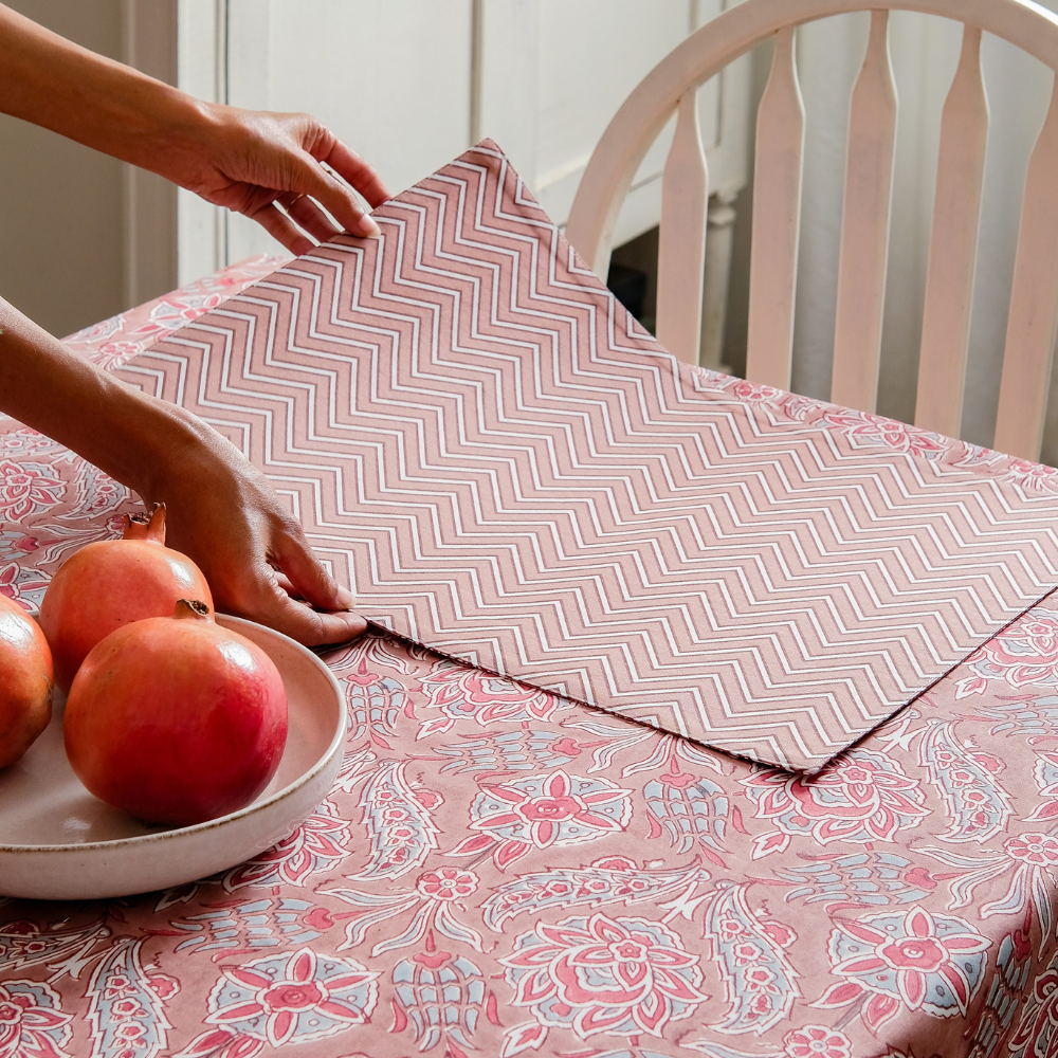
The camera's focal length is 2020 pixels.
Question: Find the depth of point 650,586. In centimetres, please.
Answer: 106.9

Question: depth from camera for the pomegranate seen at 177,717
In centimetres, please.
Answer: 80.5

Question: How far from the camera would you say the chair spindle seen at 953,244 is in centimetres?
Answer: 146.5

